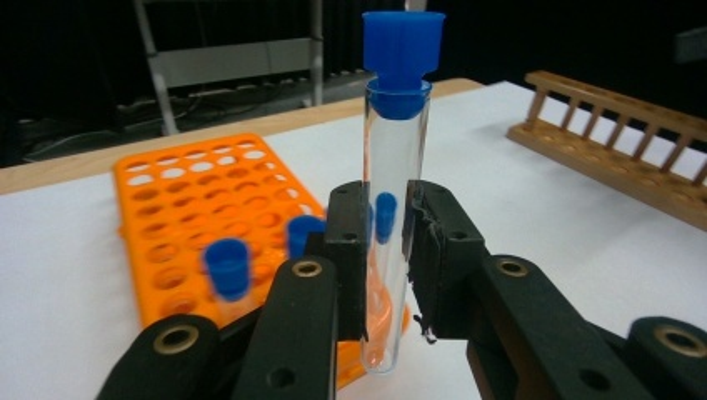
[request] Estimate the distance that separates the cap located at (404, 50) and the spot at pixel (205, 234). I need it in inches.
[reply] 8.1 inches or so.
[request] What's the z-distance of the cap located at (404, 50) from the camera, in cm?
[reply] I'd estimate 6.6 centimetres.
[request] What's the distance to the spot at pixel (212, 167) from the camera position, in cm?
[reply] I'd say 29.8 centimetres.
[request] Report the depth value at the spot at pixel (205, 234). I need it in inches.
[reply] The camera is 9.2 inches from the spot at pixel (205, 234).
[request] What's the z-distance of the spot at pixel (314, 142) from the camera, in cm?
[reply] 44.1 centimetres or so.
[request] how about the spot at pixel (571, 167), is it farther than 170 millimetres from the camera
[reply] Yes.
